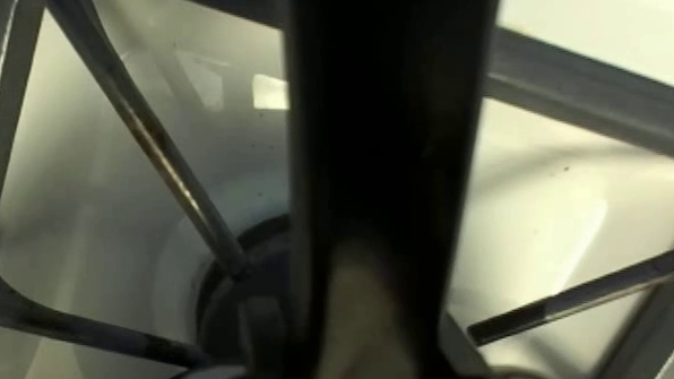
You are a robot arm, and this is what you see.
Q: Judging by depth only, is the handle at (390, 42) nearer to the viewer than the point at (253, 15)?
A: Yes.
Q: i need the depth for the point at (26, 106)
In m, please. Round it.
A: 0.24 metres.
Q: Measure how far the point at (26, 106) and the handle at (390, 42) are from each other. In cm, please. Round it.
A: 17 centimetres.
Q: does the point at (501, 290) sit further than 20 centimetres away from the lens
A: Yes.
